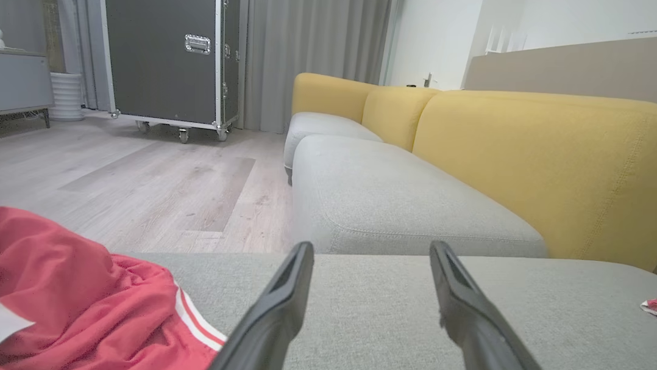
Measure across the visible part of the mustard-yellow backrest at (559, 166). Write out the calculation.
Actual size ≈ 42.7 cm
Endpoints: (548, 251), (569, 96)
Size in the image = sqrt((569 - 548)^2 + (251 - 96)^2) = 156 px
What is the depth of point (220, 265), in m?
0.322
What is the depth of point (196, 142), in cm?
229.4
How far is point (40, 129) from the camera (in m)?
1.922
